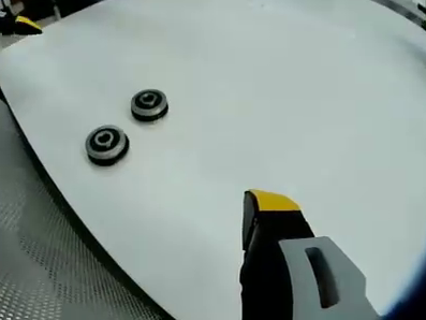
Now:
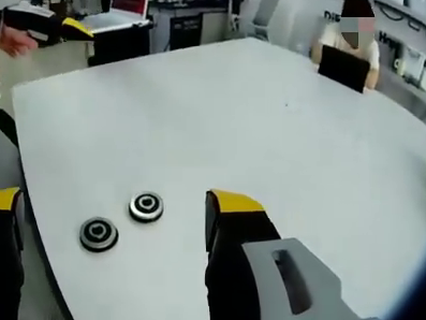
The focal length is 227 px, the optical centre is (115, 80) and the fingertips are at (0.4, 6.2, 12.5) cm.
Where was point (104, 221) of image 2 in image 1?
[109, 128]
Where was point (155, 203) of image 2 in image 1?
[157, 98]
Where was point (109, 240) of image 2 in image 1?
[119, 146]
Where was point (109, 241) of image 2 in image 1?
[120, 147]
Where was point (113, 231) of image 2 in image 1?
[121, 135]
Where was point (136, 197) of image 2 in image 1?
[136, 96]
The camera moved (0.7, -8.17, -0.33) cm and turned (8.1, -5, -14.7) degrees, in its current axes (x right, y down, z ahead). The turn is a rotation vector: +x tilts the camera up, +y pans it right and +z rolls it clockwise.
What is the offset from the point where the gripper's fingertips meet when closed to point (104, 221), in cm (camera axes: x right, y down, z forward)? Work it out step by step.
In image 1: (109, 128)
Lens distortion: too large to triangulate
Depth by eye ≈ 22.7 cm
Right of the camera ≈ -1.3 cm
Down from the camera ≈ 16.4 cm
Offset = (right, down, depth) - fingertips = (-1.3, 16.4, 22.7) - (0.4, 6.2, 12.5) = (-1.7, 10.2, 10.2) cm
Between the fingers? no
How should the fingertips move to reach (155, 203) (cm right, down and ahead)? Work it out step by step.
In image 1: (157, 98)
Lens distortion: too large to triangulate
Depth by eye ≈ 24.6 cm
Right of the camera ≈ 4.8 cm
Down from the camera ≈ 15.1 cm
Offset = (right, down, depth) - fingertips = (4.8, 15.1, 24.6) - (0.4, 6.2, 12.5) = (4.4, 8.9, 12.1) cm
Between the fingers? no
